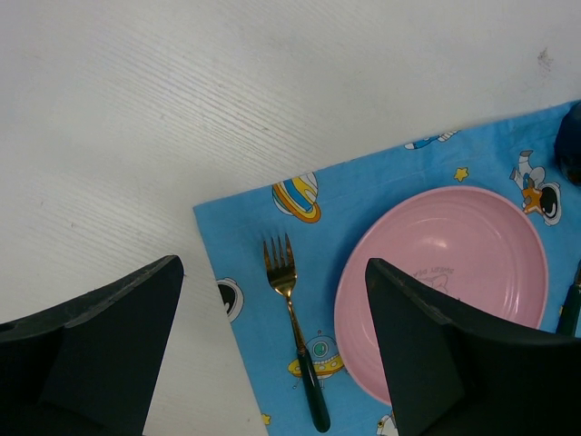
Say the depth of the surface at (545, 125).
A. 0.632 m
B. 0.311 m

B. 0.311 m

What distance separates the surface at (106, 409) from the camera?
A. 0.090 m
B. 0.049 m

A. 0.090 m

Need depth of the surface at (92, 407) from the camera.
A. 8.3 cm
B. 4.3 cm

A. 8.3 cm

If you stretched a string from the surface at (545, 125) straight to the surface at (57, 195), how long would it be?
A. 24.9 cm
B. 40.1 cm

B. 40.1 cm

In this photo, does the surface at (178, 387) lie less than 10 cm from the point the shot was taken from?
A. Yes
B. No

B. No

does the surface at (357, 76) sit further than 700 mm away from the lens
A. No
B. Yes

A. No

